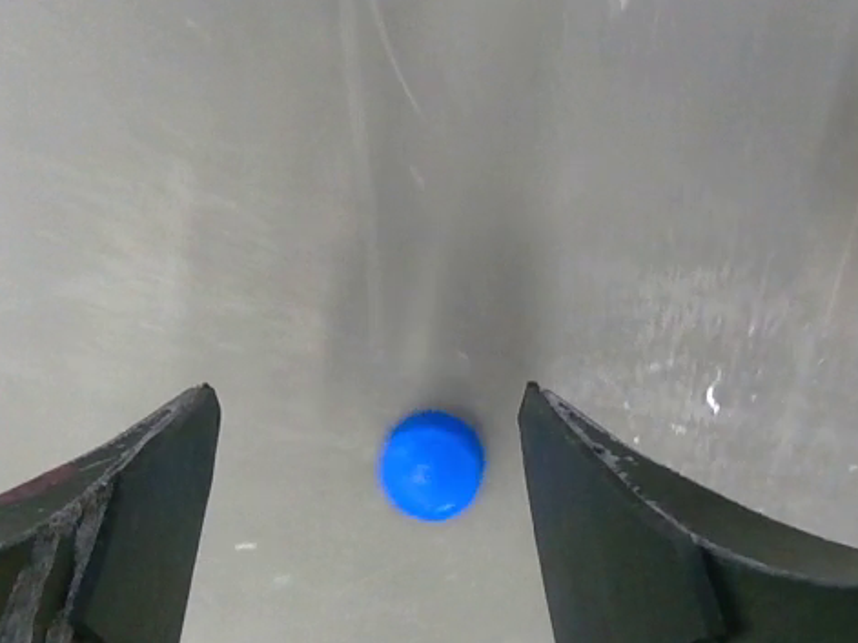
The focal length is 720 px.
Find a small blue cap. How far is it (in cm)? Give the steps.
Location: (434, 456)
Endpoints: (415, 515), (449, 413)
Size in the image = sqrt((449 - 415)^2 + (515 - 413)^2) = 108 px
Actual size: about 3.1 cm
Distance from the camera = focal length * actual size / size in the image = 720 * 3.1 / 108 = 20.7 cm
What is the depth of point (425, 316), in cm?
21.1
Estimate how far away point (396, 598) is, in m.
0.228
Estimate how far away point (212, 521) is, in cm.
23.5
